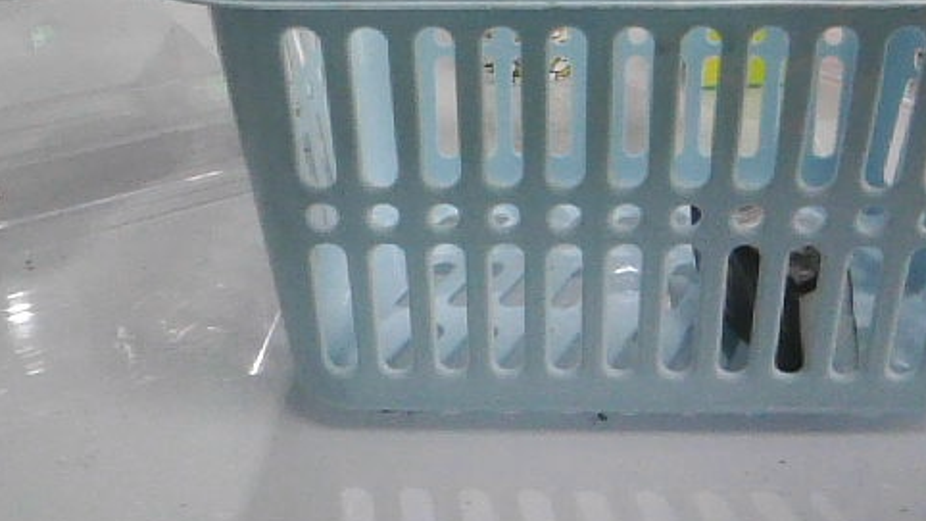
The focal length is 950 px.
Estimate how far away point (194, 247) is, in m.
0.458
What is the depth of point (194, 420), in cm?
34.7
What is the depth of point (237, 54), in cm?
28.1
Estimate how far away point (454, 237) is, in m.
0.300
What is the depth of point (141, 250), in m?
0.456
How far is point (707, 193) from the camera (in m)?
0.291
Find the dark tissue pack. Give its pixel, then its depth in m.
(788, 356), 0.326 m
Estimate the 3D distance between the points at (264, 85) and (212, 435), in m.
0.140
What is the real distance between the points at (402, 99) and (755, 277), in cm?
12.7
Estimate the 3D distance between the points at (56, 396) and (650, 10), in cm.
26.8
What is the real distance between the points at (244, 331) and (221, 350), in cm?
1.4
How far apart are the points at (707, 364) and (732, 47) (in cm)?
11.6
